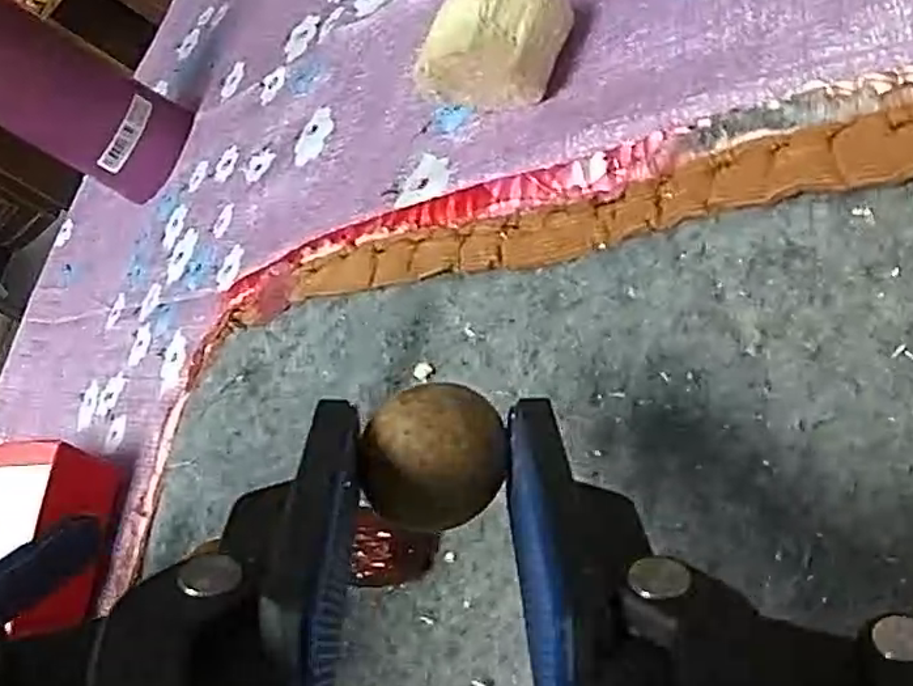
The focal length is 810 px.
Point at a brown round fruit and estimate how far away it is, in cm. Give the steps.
Position in the image: (432, 445)
Edge pixels: (433, 384), (433, 530)
Size in pixels = 530 - 384 = 146 px
Real size ≈ 2.2 cm
Distance = focal length × real size / size in pixels = 810 × 2.2 / 146 = 12.2 cm
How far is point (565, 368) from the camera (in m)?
0.168
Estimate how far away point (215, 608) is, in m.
0.073
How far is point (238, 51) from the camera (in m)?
0.446
